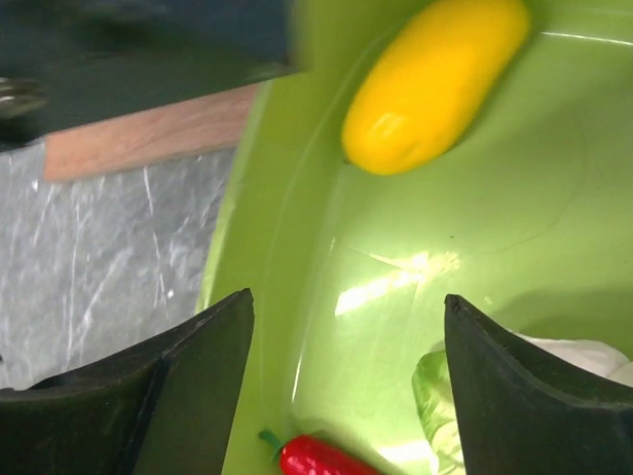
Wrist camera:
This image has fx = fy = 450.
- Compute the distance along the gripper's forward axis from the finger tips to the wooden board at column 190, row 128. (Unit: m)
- 0.240 m
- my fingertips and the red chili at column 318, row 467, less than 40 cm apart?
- yes
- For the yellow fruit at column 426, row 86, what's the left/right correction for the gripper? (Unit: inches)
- 1.5 in to the right
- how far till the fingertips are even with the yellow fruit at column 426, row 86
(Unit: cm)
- 13.0 cm
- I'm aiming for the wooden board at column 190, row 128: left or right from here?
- left
